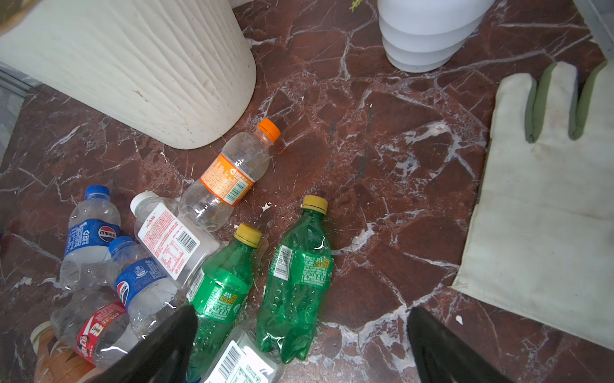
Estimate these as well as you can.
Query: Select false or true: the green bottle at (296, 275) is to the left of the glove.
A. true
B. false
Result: A.
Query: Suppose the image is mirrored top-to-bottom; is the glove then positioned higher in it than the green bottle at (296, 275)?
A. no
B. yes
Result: A.
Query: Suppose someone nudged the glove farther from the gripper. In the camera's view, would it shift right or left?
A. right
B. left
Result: A.
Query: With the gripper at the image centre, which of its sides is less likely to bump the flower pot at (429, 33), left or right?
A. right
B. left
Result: B.
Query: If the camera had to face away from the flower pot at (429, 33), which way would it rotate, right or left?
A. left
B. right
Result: A.
